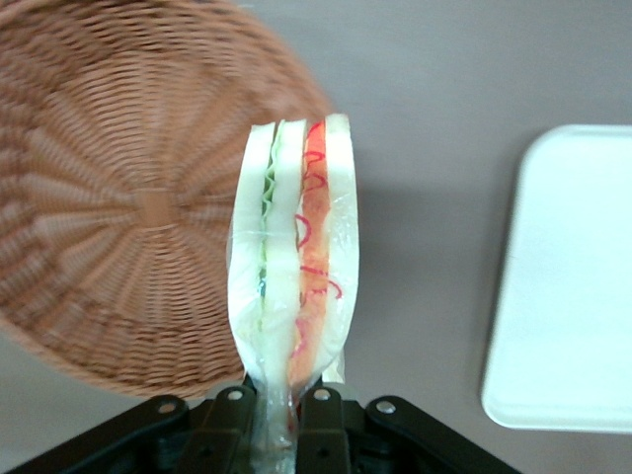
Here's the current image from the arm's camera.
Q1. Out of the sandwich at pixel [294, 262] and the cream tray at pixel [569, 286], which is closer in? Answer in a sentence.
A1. From the camera's viewpoint, the closer of the sandwich at pixel [294, 262] and the cream tray at pixel [569, 286] is the sandwich.

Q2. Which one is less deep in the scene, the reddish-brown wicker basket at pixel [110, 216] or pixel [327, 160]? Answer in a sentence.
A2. The reddish-brown wicker basket at pixel [110, 216] and pixel [327, 160] differ in depth, and the closer of them is pixel [327, 160].

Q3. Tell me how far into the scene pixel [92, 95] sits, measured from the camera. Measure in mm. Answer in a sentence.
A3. The estimated depth of pixel [92, 95] from the camera is 272 millimeters.

